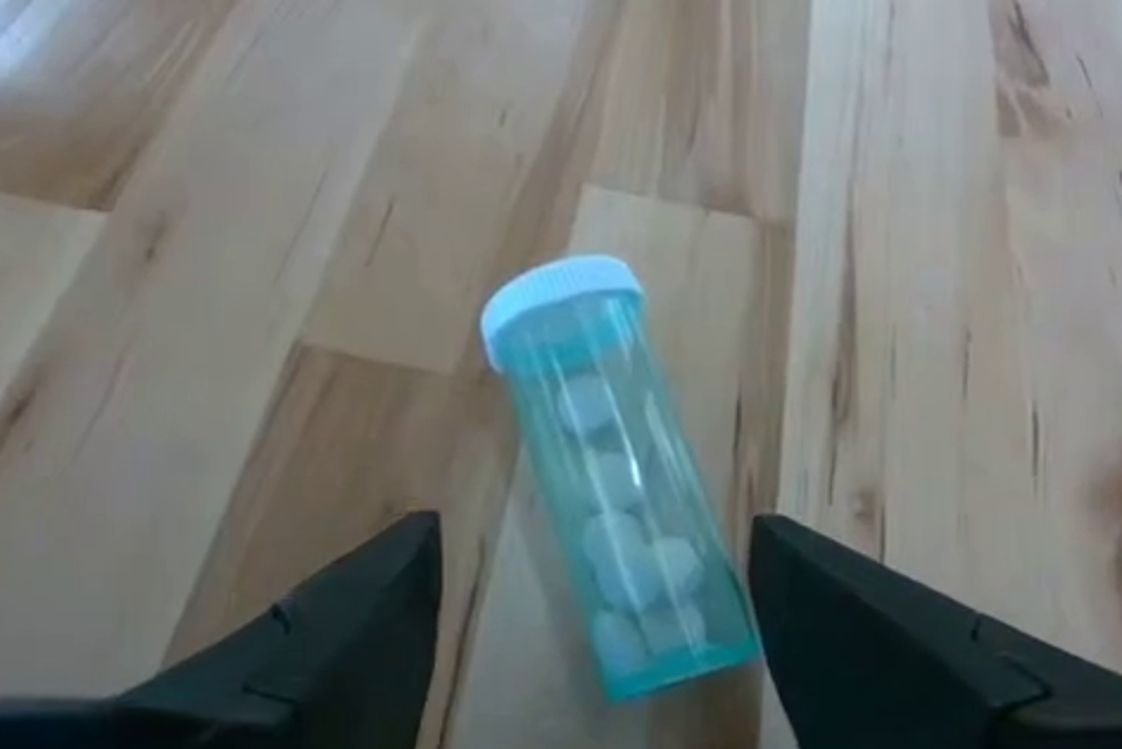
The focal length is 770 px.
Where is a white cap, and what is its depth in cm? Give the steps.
Pixel: (578, 277)
Endpoints: (482, 336), (624, 263)
Apparent size = √((624 - 482)² + (336 - 263)²) = 160 px
Physical size ≈ 2.5 cm
Depth = focal length × physical size / apparent size = 770 × 2.5 / 160 = 12.0 cm
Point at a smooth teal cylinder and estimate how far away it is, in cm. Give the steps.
Pixel: (664, 605)
Endpoints: (560, 302), (687, 678)
Apparent size = √((687 - 560)² + (678 - 302)²) = 397 px
Physical size ≈ 5.8 cm
Depth = focal length × physical size / apparent size = 770 × 5.8 / 397 = 11.2 cm
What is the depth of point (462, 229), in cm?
15.1
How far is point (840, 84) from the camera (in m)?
0.176
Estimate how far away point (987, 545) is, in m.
0.127
